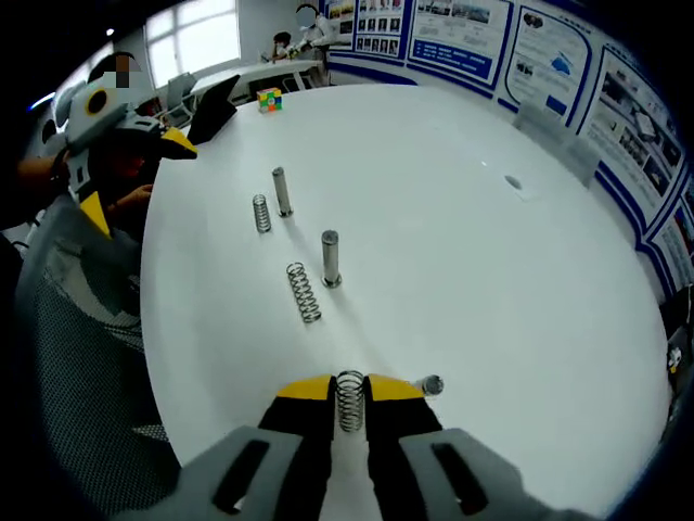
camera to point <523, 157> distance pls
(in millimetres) 429
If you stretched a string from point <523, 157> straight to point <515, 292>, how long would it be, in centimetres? 48.4
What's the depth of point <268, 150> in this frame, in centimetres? 32.9
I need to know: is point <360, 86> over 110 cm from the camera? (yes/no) no
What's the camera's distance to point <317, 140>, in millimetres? 347
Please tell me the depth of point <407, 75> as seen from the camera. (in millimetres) 1974
